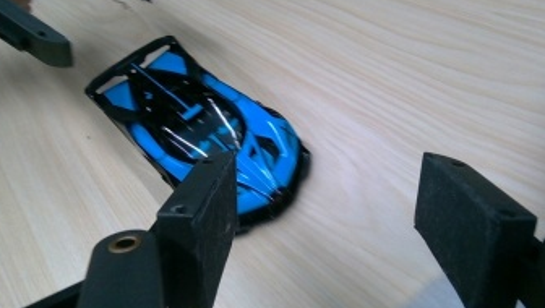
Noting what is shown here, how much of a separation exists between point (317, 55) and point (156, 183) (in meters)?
0.139

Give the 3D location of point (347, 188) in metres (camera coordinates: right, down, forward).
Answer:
(0.039, 0.018, 0.180)

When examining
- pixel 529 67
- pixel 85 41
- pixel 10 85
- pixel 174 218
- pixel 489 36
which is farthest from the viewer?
pixel 85 41

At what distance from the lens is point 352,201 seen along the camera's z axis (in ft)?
0.576

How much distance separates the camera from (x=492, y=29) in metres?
0.230

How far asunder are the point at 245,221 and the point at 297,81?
0.110m

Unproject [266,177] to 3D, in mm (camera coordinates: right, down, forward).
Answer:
(-2, 12, 175)

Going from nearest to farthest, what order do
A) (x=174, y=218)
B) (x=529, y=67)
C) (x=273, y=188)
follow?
(x=174, y=218)
(x=273, y=188)
(x=529, y=67)

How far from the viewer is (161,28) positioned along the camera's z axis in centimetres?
32.3

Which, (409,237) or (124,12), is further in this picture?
(124,12)

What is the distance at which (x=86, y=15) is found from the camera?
1.217 ft

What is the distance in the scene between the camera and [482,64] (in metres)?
0.213

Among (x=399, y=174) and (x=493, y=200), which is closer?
(x=493, y=200)

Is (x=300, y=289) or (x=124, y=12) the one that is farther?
(x=124, y=12)

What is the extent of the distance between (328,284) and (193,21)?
25.8 centimetres

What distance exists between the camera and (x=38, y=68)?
32.2cm

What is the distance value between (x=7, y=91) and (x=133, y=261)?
32.5cm

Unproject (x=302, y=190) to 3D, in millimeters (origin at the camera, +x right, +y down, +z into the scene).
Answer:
(16, 19, 186)

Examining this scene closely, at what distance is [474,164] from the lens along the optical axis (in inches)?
6.81

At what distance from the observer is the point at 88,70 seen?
303 mm

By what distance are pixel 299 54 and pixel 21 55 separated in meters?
0.271

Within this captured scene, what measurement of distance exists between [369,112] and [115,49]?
0.232 meters

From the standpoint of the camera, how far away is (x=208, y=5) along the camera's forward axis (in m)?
0.330
